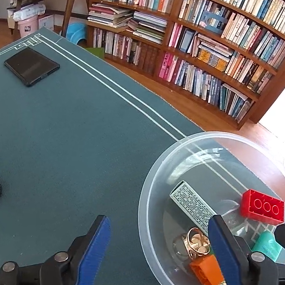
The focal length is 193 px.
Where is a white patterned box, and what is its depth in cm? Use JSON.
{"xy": [191, 206], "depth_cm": 19.9}
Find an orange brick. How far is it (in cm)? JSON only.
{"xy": [206, 270], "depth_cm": 16.4}
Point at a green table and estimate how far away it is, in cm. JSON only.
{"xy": [60, 136], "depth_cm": 23.8}
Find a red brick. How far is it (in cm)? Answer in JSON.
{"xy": [263, 210], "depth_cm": 21.5}
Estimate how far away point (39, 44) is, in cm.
34.3
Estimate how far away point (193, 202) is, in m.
0.200
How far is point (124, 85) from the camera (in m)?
0.305
